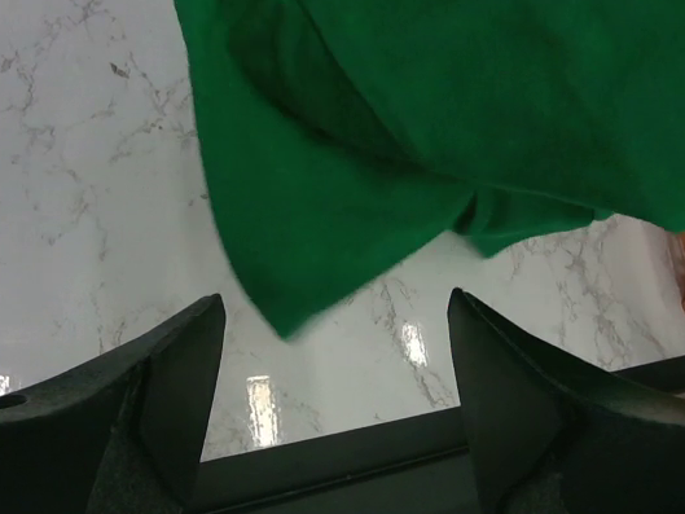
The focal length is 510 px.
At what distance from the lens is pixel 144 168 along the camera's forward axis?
1.182ft

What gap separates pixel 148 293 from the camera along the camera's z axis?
34.0 centimetres

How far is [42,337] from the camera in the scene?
0.31 meters

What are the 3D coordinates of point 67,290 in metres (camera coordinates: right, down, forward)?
(-0.174, 0.021, 0.319)

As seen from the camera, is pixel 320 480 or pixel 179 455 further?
pixel 320 480

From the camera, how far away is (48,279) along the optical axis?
315mm

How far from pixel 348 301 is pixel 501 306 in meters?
0.16

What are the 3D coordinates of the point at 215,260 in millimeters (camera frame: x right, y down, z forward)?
(-92, 3, 367)

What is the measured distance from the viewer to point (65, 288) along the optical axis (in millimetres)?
318

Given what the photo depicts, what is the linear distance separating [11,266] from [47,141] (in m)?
0.09

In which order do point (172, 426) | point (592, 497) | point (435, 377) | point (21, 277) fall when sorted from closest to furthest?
point (592, 497), point (172, 426), point (21, 277), point (435, 377)

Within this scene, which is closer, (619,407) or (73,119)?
(619,407)

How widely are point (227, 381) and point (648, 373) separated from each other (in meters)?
0.46

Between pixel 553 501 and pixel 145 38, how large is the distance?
1.364 ft

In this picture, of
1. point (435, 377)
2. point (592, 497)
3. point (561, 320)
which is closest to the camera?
point (592, 497)

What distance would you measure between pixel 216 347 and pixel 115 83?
0.30 m

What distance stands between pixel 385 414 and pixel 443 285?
0.417 feet

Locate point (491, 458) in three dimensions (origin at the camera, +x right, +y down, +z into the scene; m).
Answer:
(0.032, 0.044, 0.111)

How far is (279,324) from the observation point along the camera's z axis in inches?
14.79

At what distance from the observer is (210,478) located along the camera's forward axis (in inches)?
13.00

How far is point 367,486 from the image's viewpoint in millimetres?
372

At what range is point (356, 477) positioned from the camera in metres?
0.37

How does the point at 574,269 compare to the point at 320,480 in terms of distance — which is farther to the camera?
the point at 574,269
